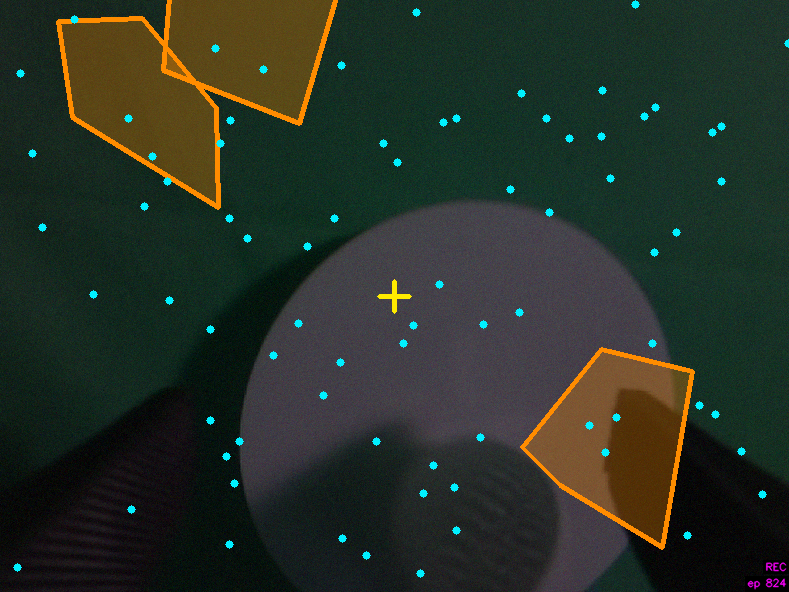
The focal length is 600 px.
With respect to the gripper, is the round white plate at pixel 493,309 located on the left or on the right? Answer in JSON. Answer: {"answer": "right"}
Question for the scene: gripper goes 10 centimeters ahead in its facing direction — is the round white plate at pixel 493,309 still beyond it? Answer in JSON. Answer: {"answer": false}
